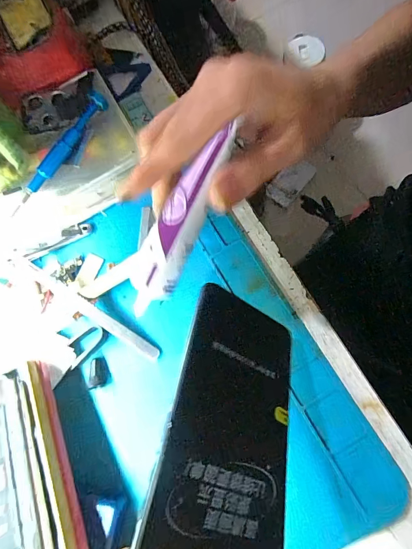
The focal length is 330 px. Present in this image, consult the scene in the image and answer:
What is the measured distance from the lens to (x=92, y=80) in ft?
0.986

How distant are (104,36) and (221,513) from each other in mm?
404

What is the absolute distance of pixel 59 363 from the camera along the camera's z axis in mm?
250

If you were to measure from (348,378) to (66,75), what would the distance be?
33.2 cm

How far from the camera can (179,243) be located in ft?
0.636

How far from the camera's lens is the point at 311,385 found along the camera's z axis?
215 millimetres

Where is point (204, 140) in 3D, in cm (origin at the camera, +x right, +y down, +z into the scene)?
(0.1, -7.4, 18.4)

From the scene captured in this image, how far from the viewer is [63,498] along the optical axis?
204 millimetres

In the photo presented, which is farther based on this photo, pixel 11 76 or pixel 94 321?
pixel 11 76

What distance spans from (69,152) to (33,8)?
12.5 centimetres

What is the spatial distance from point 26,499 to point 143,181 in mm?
202

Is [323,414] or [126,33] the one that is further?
[126,33]

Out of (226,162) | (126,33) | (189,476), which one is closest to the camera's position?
(189,476)

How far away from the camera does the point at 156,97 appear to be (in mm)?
310

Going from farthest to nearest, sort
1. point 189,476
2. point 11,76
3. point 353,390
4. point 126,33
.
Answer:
point 126,33, point 11,76, point 353,390, point 189,476

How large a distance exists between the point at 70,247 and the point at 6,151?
0.081 m

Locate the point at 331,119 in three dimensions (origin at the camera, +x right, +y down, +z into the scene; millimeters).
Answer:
(85, -102, 213)

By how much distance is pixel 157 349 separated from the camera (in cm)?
24.4

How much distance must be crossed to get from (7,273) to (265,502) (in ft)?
0.826

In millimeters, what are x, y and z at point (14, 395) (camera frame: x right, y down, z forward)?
(-129, 84, 237)

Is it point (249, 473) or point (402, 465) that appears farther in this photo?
point (402, 465)

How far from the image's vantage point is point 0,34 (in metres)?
0.293

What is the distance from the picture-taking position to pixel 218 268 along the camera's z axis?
0.253m
